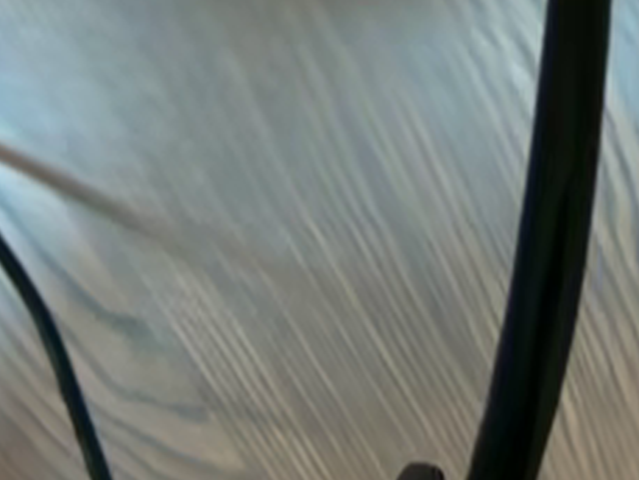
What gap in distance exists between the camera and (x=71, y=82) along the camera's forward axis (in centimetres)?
26.1

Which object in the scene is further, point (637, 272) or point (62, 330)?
point (62, 330)

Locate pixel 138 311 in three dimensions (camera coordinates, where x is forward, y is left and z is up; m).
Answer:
(0.293, 0.054, -0.021)

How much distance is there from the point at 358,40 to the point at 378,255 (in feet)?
0.218

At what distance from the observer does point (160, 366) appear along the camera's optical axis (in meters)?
0.303

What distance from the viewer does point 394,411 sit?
30.3 cm

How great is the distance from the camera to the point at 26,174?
0.903 ft

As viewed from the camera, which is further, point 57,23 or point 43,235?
point 43,235

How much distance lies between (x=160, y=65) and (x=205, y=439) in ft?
0.422

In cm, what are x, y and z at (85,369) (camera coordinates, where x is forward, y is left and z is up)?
(30.6, 7.2, -4.1)

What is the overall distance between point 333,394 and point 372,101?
0.102m

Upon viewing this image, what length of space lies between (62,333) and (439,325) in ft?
0.384

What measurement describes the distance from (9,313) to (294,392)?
9.0cm

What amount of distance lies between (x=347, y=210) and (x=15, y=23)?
10.2 cm

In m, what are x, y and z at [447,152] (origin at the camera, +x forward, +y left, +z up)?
(0.258, -0.037, 0.025)

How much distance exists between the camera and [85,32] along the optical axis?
0.253 m

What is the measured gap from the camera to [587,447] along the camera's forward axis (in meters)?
0.304

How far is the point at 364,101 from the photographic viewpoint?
10.01 inches

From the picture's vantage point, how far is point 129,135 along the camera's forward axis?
0.266 metres

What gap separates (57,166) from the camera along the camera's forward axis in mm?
273
